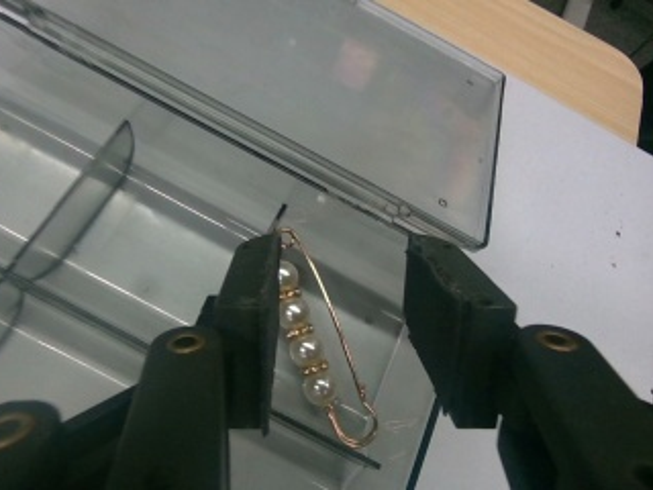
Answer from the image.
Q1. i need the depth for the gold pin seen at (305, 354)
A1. Roughly 15.1 centimetres.

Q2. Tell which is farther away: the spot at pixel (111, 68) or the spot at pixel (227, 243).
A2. The spot at pixel (227, 243) is deeper.

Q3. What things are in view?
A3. beaded pin, open divided box, gripper jaws, white surface, wood-look surface

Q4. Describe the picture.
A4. A gripper's two dark jaws are positioned around a gold safety-pin-style brooch with four pearl-like beads, over an open clear compartment box on a white surface.

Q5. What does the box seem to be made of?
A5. clear plastic

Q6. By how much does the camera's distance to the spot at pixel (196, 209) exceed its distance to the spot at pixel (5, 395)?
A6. Something like 3.4 centimetres.

